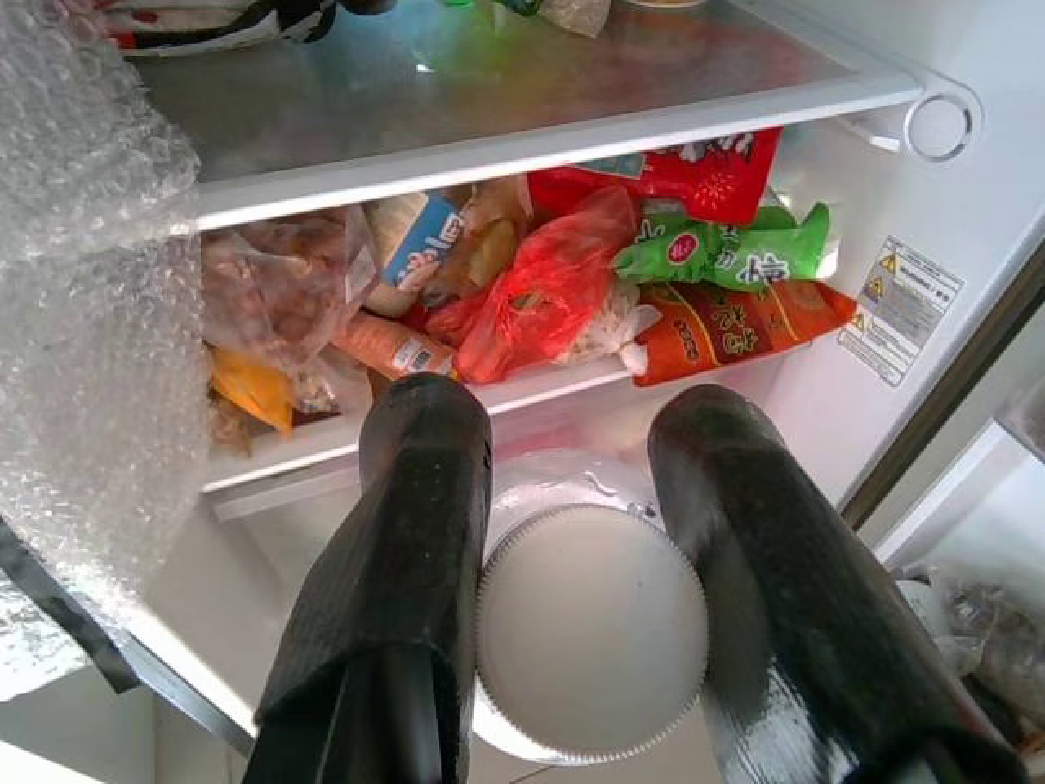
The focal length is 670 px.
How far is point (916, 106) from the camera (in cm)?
47.8
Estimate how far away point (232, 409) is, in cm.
49.3
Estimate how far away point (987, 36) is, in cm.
42.5
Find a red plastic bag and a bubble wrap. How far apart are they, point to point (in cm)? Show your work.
Red plastic bag: at (534, 311), depth ≈ 52.0 cm
Bubble wrap: at (103, 366), depth ≈ 29.2 cm
Gap across the image ≈ 19.7 cm
Depth gap = 52.0 - 29.2 = 22.8 cm
Distance = √(gap across the image² + depth gap²) = √(19.7² + 22.8²) = 30.1 cm
